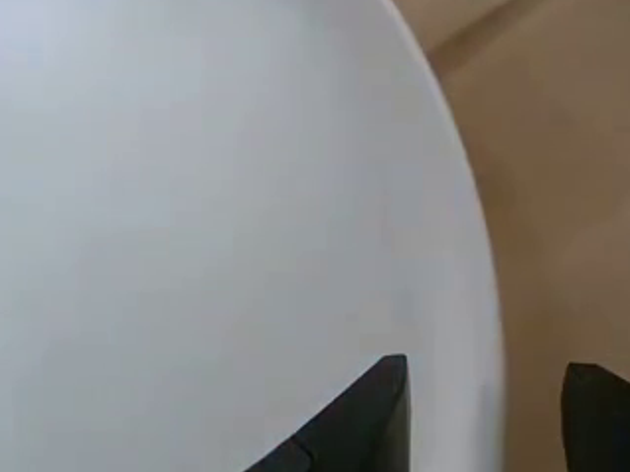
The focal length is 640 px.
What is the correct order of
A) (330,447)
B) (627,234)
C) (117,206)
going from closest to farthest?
1. (330,447)
2. (627,234)
3. (117,206)

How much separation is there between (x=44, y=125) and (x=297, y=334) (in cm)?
9.3

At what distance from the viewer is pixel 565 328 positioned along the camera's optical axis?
0.153 metres

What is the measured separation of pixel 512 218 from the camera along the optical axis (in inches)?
6.32

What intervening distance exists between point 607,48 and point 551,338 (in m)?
0.076

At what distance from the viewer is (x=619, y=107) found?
154mm

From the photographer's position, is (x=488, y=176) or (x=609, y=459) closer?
(x=609, y=459)

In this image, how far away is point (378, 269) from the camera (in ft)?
0.521

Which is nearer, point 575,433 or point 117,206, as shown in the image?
point 575,433

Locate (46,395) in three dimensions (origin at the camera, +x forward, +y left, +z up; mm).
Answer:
(190, 73, -45)

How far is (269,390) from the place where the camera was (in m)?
0.168

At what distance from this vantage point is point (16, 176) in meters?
0.197

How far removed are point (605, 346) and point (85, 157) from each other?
148 millimetres

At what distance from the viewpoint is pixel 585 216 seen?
0.507 ft

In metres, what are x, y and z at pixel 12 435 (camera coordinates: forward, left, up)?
(0.192, 0.083, -0.056)

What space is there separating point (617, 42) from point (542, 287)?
0.066 meters

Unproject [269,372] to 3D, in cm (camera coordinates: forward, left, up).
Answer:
(16.8, 1.1, -3.5)

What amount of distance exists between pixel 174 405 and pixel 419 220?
83 millimetres

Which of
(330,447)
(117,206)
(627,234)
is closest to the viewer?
(330,447)

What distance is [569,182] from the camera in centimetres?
15.7

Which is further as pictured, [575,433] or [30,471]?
[30,471]

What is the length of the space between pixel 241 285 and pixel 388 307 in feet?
0.132

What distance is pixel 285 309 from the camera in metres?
0.168
